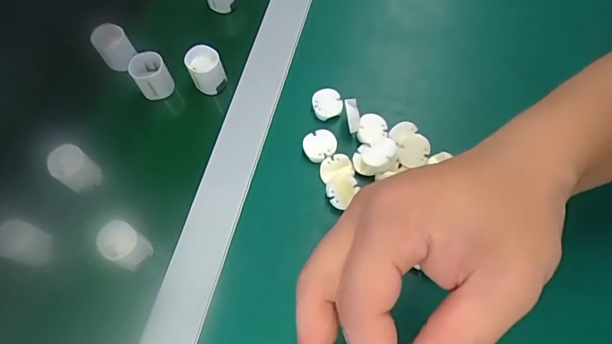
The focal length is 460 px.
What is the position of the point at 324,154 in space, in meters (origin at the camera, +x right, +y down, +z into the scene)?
(0.016, -0.014, 0.378)

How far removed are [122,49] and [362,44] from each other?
22.6cm

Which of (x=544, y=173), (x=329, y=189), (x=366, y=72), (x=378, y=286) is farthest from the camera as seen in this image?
(x=366, y=72)

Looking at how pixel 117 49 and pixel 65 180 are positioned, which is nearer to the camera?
pixel 65 180

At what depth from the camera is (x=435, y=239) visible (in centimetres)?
17.6

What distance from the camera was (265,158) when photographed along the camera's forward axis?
1.272 ft

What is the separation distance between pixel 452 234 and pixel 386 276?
3.0cm

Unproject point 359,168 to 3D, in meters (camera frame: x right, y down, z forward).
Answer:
(0.043, -0.003, 0.374)

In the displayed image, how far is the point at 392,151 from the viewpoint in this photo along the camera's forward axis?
362 millimetres

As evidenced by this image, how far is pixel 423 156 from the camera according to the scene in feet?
1.215

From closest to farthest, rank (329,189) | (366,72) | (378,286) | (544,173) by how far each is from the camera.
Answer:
1. (378,286)
2. (544,173)
3. (329,189)
4. (366,72)

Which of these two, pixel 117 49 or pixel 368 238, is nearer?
pixel 368 238

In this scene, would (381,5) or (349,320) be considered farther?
(381,5)

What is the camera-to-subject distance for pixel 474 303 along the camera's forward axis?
17.6cm

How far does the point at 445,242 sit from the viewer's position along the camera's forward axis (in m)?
0.175

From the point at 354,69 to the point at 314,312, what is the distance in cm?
27.9

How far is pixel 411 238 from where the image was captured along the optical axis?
175 mm

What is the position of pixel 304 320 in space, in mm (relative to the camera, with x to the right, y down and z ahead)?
(0, 64, 196)

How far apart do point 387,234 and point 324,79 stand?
0.256m

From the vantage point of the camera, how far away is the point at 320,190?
37.8 cm

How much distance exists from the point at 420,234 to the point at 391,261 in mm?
16

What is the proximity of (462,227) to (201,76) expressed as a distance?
0.299 m

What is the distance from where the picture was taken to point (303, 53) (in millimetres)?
413
